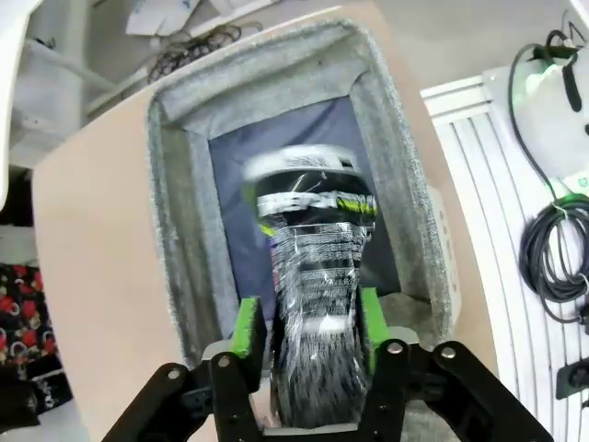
At which pixel can you see the basket, and how far away, in centimeters?
174,221, 29.7 centimetres
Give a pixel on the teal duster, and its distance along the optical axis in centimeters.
I'd need a view that shows the teal duster, and this one doesn't.
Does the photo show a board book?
nope
